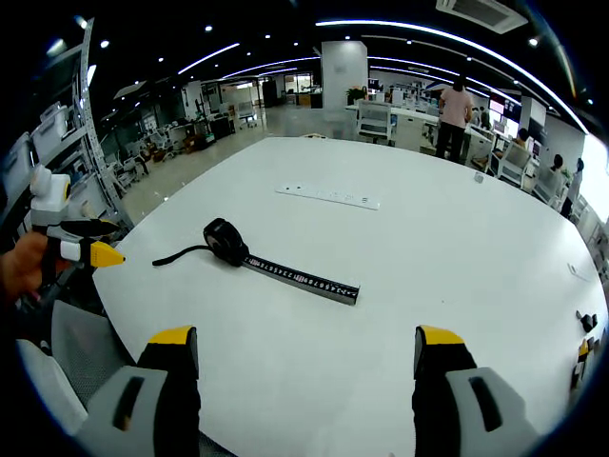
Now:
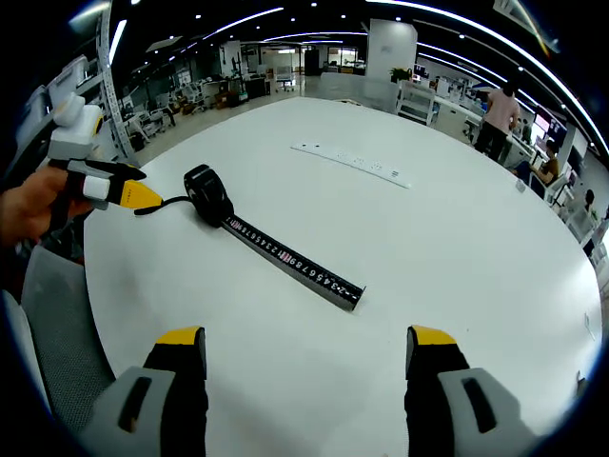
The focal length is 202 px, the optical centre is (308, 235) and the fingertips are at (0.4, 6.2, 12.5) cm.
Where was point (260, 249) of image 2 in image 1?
[279, 277]
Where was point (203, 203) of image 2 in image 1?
[224, 249]
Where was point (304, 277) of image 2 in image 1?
[317, 289]
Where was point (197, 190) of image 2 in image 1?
[220, 240]
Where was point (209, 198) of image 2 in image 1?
[230, 245]
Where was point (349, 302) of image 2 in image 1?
[352, 298]
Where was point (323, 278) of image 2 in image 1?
[329, 287]
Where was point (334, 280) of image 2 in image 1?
[337, 286]
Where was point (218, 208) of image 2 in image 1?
[236, 251]
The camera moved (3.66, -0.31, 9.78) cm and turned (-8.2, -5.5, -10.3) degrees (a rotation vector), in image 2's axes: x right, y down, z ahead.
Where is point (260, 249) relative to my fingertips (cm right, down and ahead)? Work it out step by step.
In image 1: (279, 277)
Lens distortion: small
With the camera's turn undone = (279, 277) rotated by (8.2, 5.5, 10.3) degrees = (295, 243)
Parallax in x = 295 - 260 = 35 px
Pixels from centre = 295 - 308 = -13 px
Depth = (focal length * move right - pixels from centre * move ahead) / parallax = (202 * 3.66 - (-13) * 9.78) / 35 = (739.32 - (-127.14)) / 35 = 866.46 / 35 = 24.8 cm
Right of the camera = (x - centre x) * depth / focal length = (260 - 308) * 24.8 / 202 = -5.9 cm
Down from the camera = (y - centre y) * depth / focal length = (249 - 235) * 24.8 / 202 = 1.7 cm
From the fingertips = (right, down, depth) - fingertips = (-5.9, 1.7, 24.8) - (0.4, 6.2, 12.5) = (-6.3, -4.5, 12.3) cm
Between the fingers? no
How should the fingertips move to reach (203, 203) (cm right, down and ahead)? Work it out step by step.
In image 1: (224, 249)
Lens distortion: too large to triangulate
Depth by eye ≈ 26.5 cm
Right of the camera ≈ -15.4 cm
Down from the camera ≈ -4.8 cm
From the fingertips = (right, down, depth) - fingertips = (-15.4, -4.8, 26.5) - (0.4, 6.2, 12.5) = (-15.8, -11.0, 14.0) cm
Between the fingers? no
